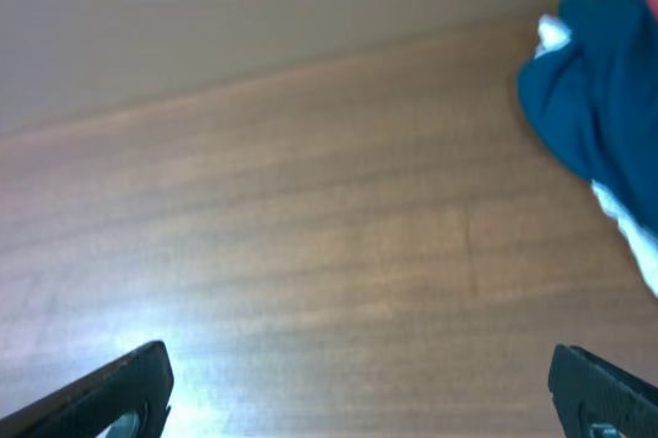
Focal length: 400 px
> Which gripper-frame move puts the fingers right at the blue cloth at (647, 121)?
Right 23.5 cm; up 0.8 cm; forward 26.7 cm.
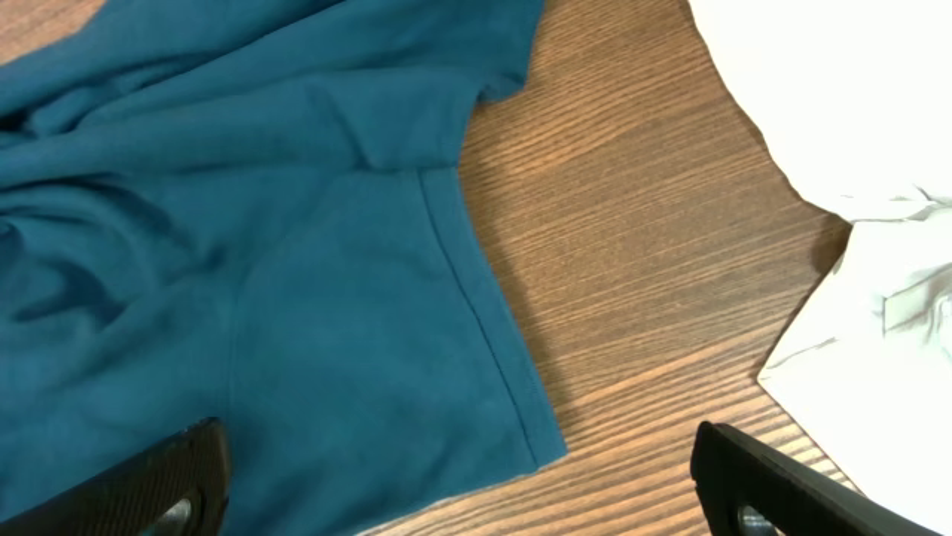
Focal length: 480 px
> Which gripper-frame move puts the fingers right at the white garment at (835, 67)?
Right 18.1 cm; up 6.2 cm; forward 18.8 cm.
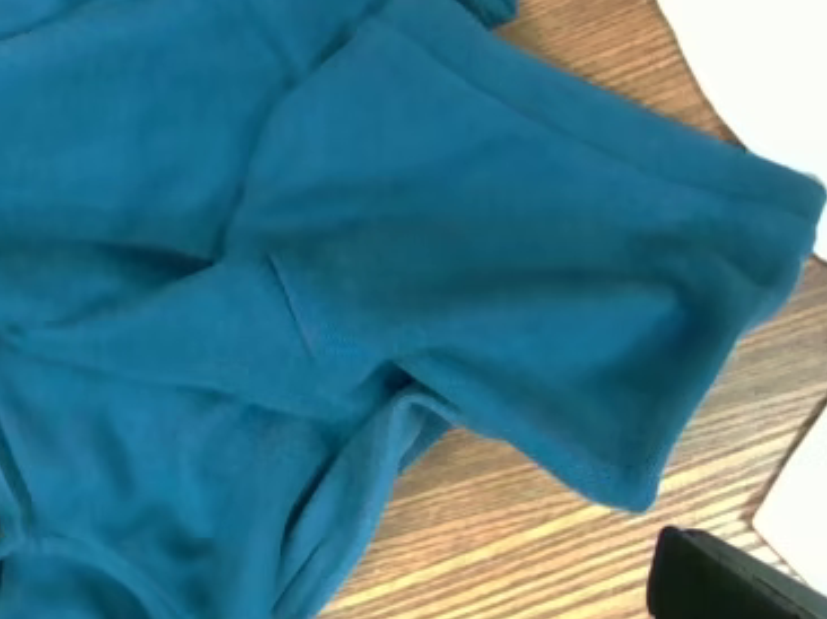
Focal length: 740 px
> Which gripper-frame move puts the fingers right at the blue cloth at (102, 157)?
Left 8.0 cm; up 0.4 cm; forward 19.6 cm.
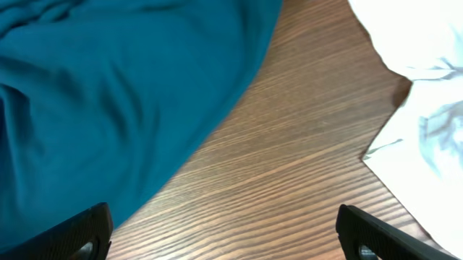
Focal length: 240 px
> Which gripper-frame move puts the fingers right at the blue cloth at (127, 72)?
Left 11.6 cm; up 2.0 cm; forward 19.3 cm.
